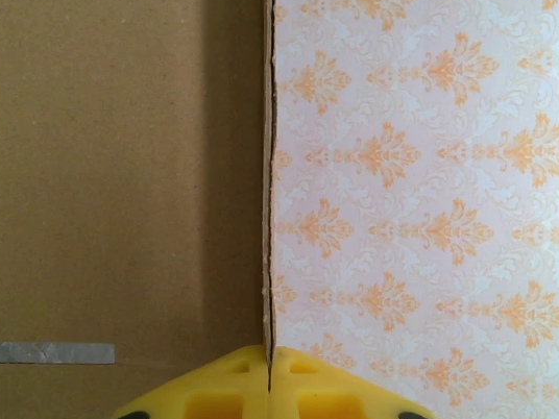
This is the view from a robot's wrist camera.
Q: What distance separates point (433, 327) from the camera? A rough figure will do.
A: 15in
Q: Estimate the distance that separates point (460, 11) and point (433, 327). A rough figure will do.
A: 11in
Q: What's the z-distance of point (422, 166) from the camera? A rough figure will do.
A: 15in
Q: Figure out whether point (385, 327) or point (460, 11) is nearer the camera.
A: point (460, 11)
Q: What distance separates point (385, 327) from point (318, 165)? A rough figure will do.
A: 7in
